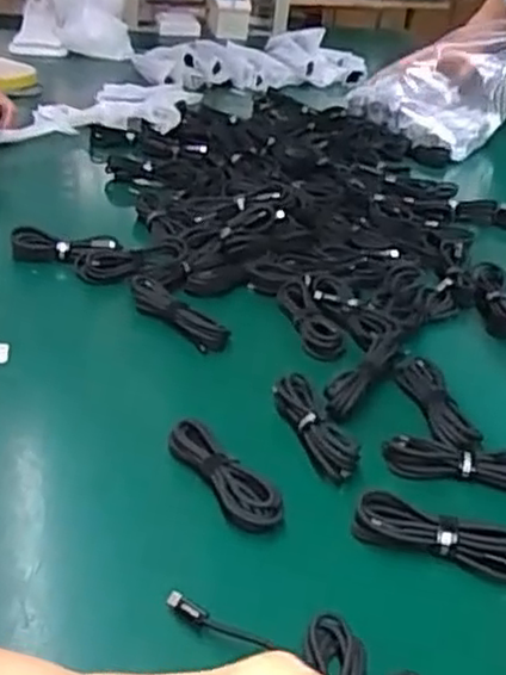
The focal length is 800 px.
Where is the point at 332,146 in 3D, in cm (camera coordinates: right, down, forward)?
(11.1, -27.2, 116.5)

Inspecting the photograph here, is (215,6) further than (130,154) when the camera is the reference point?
Yes

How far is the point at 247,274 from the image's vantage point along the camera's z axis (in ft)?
2.70

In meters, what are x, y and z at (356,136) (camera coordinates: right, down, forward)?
(0.154, -0.302, 1.239)

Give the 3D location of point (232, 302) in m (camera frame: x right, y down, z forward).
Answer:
(-0.022, -0.034, 0.797)

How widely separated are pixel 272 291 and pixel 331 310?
2.88 inches

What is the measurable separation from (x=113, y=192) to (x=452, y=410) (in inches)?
21.65

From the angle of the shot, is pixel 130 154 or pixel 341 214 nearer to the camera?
pixel 341 214

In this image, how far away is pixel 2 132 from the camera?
1071 mm

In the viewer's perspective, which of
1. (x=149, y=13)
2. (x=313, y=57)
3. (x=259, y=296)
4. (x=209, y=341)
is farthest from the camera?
(x=149, y=13)

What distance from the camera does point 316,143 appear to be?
1.16 meters

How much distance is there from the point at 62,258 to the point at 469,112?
75.0cm

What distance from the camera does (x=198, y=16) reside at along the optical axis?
1826mm

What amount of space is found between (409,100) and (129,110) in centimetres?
42.9

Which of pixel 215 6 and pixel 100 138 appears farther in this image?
pixel 215 6

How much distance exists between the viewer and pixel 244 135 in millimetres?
1089

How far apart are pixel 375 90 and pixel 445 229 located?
41.7cm

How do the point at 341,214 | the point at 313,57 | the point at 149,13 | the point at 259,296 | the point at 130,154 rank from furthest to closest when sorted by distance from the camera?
the point at 149,13 > the point at 313,57 > the point at 130,154 > the point at 341,214 > the point at 259,296

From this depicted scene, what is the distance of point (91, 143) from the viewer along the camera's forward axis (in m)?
1.16

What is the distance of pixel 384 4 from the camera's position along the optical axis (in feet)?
6.41

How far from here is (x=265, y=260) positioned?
845 mm

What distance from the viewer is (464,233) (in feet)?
3.13

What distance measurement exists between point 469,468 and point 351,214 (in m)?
0.43
